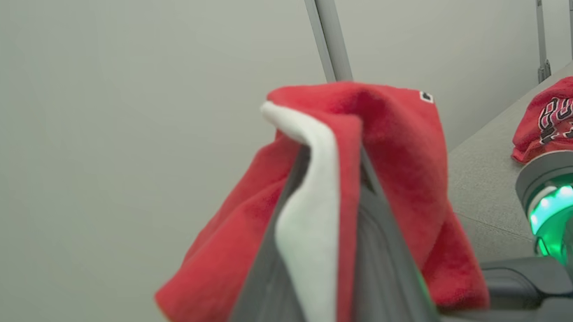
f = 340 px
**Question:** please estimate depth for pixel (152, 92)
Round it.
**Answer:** 23 in

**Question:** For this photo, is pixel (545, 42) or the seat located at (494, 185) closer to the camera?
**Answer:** The seat located at (494, 185)

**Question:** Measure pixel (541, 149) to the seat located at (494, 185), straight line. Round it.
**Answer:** 3 in

